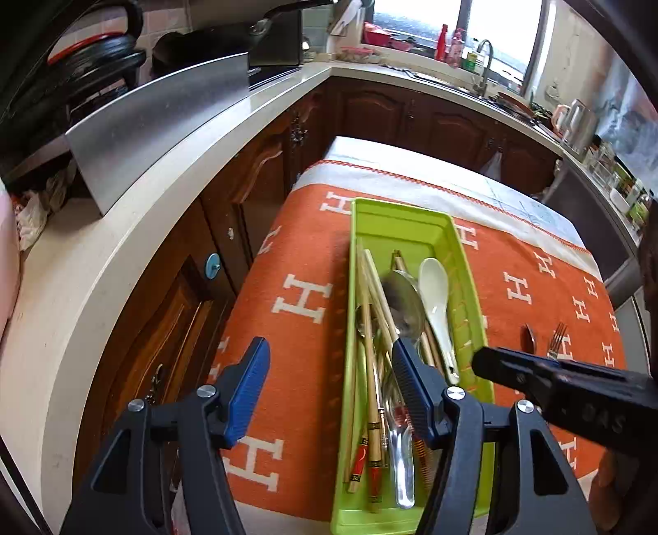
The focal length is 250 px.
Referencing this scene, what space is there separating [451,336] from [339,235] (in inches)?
6.44

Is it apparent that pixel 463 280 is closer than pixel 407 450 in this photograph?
No

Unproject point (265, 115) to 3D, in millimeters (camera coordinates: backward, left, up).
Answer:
(-328, 97, 255)

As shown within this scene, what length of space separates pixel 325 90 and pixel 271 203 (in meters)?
0.59

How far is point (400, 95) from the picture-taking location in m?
0.74

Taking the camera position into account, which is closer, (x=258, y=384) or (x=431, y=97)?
(x=258, y=384)

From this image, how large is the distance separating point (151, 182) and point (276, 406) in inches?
8.98

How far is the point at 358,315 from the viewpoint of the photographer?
0.21m

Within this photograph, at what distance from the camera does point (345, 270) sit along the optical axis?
26.0 centimetres

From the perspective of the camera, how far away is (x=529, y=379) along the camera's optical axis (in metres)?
0.09

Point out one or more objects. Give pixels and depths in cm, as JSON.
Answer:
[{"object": "green tray", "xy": [403, 210], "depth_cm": 26.6}, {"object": "steel panel", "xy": [164, 123], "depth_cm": 19.5}, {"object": "large metal spoon", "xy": [403, 300], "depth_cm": 21.6}, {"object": "orange cloth", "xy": [304, 296], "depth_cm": 23.7}, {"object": "white spoon", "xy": [433, 288], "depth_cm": 23.6}]

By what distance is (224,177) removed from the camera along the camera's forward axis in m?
0.31

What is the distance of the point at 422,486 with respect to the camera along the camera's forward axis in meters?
0.14

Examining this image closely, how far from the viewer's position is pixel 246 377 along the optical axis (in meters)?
0.08

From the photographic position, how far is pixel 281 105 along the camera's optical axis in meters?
0.37

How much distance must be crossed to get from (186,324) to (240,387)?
27.1 centimetres

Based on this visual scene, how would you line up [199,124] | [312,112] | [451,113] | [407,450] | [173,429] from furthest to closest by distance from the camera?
[451,113]
[312,112]
[199,124]
[407,450]
[173,429]

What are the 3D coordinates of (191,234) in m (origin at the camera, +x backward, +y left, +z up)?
(-0.266, 0.161, 0.053)
